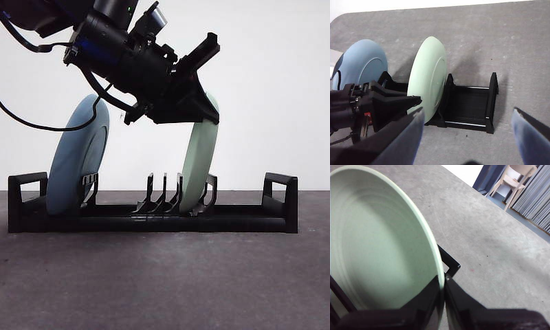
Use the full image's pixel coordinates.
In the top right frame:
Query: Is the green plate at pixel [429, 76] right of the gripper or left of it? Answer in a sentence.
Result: From the hand's current position, the green plate at pixel [429, 76] is to the left.
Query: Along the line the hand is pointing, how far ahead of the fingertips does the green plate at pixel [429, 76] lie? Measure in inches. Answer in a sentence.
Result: To be level with the green plate at pixel [429, 76], the gripper must still advance 9in.
